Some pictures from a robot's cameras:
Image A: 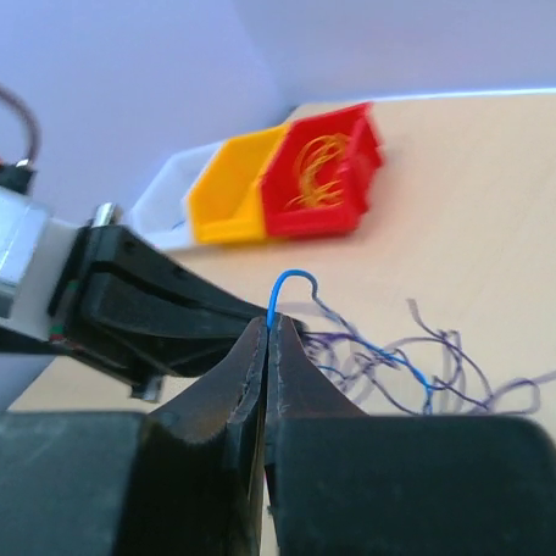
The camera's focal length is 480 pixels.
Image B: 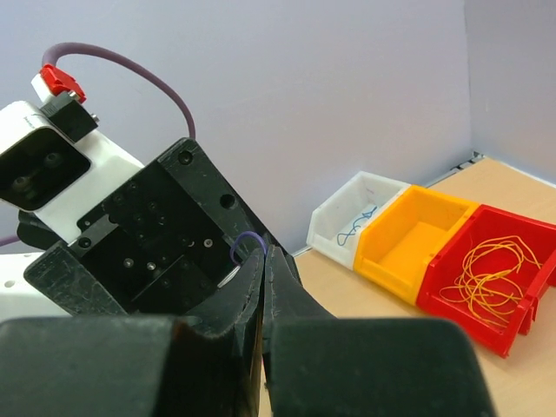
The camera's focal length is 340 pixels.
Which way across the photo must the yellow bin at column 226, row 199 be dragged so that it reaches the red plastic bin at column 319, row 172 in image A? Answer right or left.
right

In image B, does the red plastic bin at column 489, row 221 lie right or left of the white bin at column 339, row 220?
right

